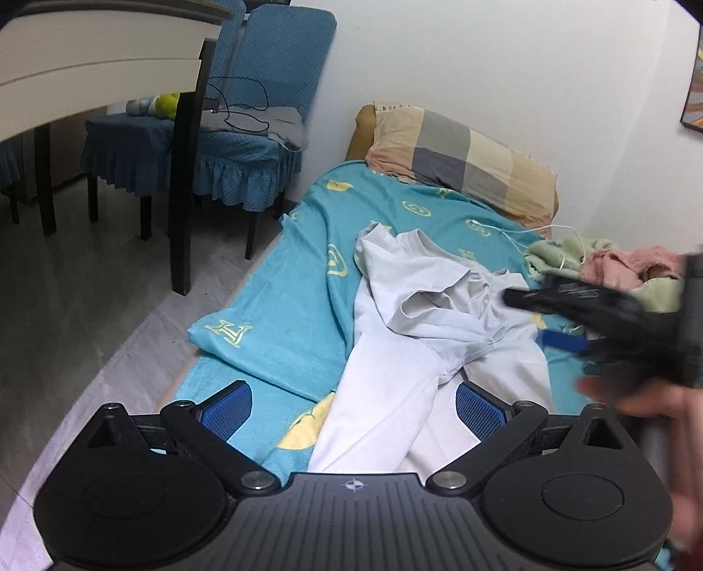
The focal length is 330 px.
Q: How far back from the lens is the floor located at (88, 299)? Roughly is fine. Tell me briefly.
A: Looks like 0.72 m.
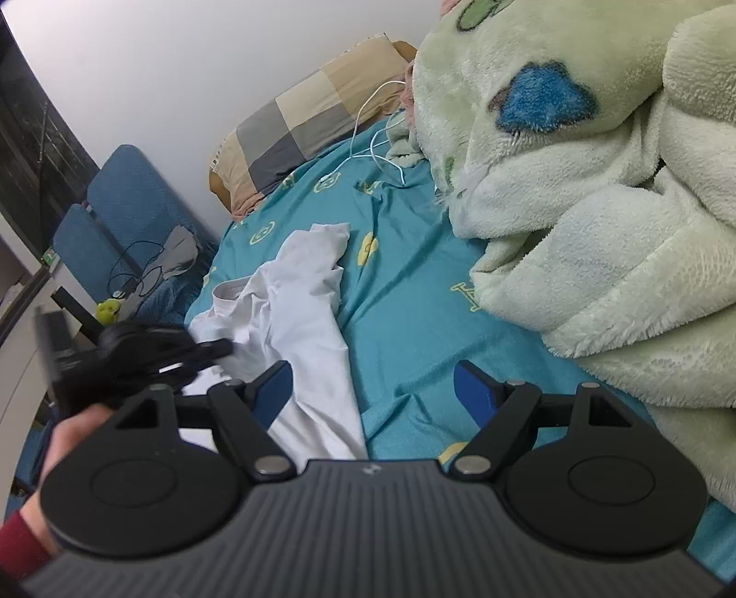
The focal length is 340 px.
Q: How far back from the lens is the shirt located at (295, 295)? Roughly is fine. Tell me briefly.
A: Looks like 0.40 m.
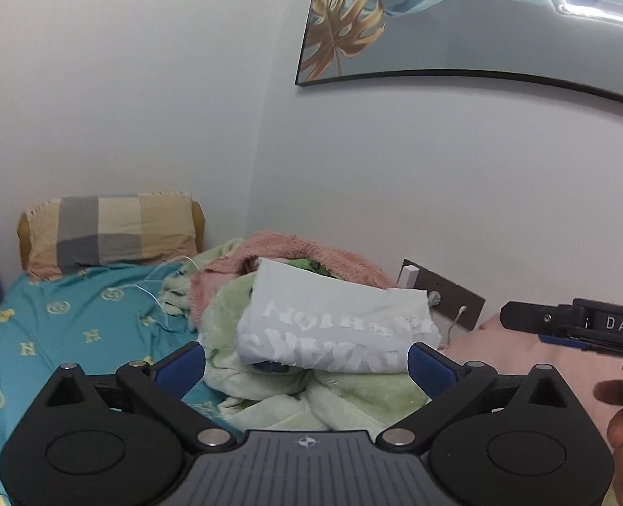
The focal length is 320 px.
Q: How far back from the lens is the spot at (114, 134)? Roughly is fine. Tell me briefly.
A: Looks like 1.07 m.
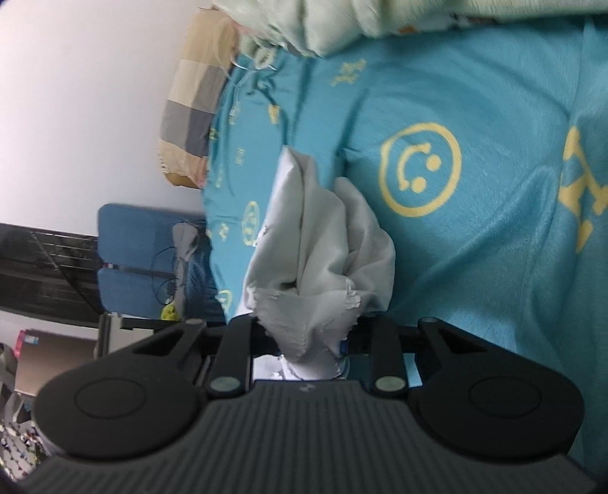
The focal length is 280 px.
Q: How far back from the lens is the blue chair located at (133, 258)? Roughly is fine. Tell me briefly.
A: Looks like 1.32 m.
